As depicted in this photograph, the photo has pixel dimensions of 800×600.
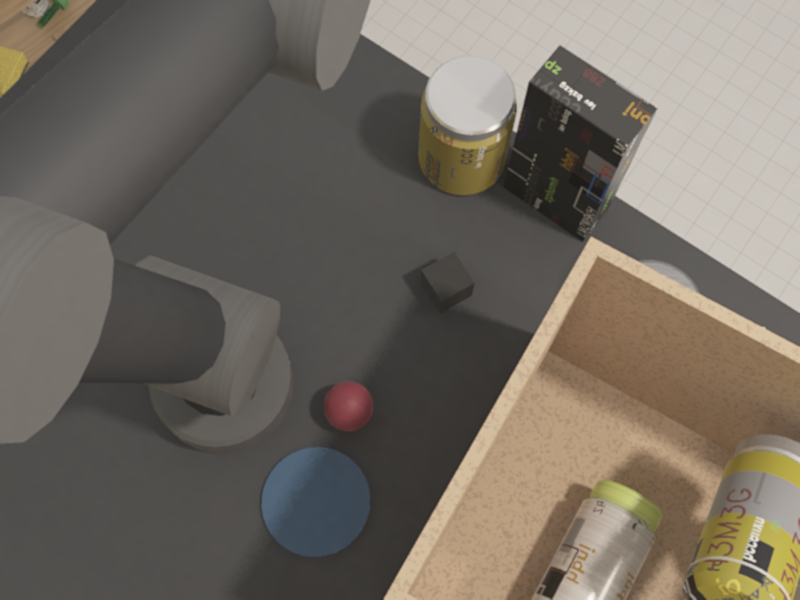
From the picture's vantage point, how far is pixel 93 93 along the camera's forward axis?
1.318ft

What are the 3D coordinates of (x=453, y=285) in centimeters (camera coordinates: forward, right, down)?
(84.0, 4.4, -1.2)

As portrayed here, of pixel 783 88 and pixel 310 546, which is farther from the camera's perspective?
pixel 783 88

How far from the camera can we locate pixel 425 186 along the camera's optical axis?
0.905 meters

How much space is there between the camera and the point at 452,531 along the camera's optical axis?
0.803m

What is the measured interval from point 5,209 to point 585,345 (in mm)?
526

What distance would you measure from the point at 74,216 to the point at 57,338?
0.154ft

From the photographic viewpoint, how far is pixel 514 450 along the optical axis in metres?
0.825

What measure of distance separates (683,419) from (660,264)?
12.9 cm

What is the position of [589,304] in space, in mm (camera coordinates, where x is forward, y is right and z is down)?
(722, 135, 3)

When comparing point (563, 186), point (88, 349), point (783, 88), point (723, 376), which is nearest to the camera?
point (88, 349)

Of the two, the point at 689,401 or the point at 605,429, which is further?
the point at 605,429

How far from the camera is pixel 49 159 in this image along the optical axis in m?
0.383

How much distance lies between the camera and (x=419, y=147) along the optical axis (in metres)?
0.887

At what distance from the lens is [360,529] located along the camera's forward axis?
80.2 cm

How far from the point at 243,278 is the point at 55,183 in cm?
49.4

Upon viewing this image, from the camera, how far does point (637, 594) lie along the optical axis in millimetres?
788
